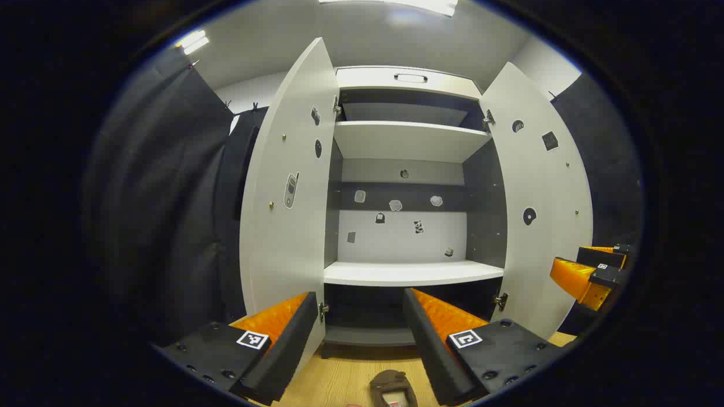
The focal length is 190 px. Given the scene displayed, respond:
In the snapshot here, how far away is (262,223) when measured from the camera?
0.180 meters

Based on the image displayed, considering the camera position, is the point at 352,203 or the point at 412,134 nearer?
the point at 412,134

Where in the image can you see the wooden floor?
(337, 380)

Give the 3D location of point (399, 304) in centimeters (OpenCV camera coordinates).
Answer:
(13.9, 42.0, 58.2)

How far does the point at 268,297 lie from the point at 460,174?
0.788m

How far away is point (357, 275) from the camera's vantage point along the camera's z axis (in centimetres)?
42.5

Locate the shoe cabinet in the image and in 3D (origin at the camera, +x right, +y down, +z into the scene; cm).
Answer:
[408,270], at (13.8, 22.4, 51.0)

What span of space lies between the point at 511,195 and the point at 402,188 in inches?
16.20

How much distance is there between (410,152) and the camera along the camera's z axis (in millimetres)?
651

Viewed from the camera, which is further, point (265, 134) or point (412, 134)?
point (412, 134)

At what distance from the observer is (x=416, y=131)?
504mm

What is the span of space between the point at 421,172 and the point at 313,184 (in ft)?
1.651

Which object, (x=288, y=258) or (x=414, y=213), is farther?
(x=414, y=213)

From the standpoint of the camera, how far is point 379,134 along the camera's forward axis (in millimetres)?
546

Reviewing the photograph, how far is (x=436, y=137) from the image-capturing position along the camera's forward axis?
1.726ft

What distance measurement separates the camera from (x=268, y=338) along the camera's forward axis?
0.203ft

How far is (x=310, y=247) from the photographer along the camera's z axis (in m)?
0.328

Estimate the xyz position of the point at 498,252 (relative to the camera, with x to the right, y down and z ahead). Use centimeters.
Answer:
(39.5, 15.7, 41.4)

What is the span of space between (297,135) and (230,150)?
0.957 metres
